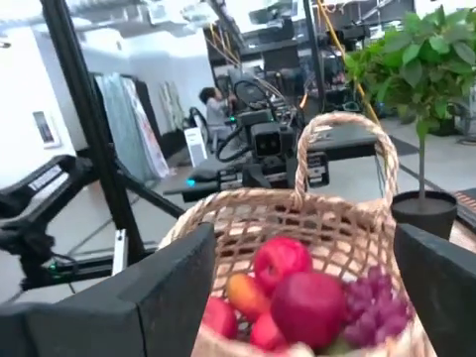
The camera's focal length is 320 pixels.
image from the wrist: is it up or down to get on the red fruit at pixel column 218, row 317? down
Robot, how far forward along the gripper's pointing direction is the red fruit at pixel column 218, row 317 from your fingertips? 23.0 centimeters
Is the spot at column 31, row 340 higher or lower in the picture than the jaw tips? lower
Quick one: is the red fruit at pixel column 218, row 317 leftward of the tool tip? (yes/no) yes
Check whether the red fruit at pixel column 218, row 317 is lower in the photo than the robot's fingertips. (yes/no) yes
